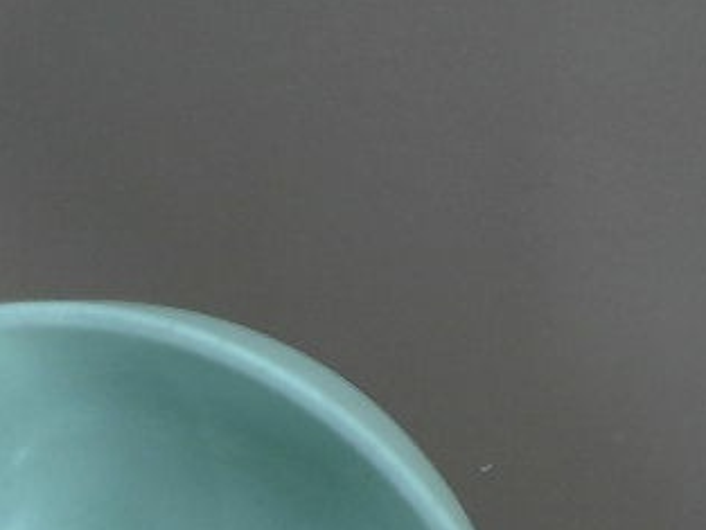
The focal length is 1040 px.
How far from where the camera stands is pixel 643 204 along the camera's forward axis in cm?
32.0

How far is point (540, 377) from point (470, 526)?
51 mm

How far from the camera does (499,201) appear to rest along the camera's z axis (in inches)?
12.96

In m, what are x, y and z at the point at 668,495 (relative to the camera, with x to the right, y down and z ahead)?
(0.099, 0.072, 0.326)

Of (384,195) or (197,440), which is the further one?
(384,195)

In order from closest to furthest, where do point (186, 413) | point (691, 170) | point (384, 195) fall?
point (186, 413)
point (691, 170)
point (384, 195)

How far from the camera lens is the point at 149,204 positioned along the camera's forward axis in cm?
35.4

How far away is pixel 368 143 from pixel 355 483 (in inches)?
6.07

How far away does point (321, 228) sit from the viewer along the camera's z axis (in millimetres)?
342

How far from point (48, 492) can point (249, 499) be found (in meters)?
0.038

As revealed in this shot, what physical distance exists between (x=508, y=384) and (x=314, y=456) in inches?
5.49

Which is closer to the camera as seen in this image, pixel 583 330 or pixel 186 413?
pixel 186 413

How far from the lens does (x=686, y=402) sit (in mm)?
322

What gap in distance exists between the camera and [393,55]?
33.2 centimetres

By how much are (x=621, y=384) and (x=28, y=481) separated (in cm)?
18.8

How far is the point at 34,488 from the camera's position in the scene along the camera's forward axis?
208 mm

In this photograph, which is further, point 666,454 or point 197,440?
point 666,454

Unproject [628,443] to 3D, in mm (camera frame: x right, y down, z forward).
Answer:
(87, 56, 327)

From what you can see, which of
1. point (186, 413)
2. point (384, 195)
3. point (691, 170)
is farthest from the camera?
point (384, 195)

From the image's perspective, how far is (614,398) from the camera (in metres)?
0.327

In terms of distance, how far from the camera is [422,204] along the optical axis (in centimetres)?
33.5

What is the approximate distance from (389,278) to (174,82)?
97 mm

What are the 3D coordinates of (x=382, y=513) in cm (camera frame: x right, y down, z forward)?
(0.6, 4.8, 20.5)
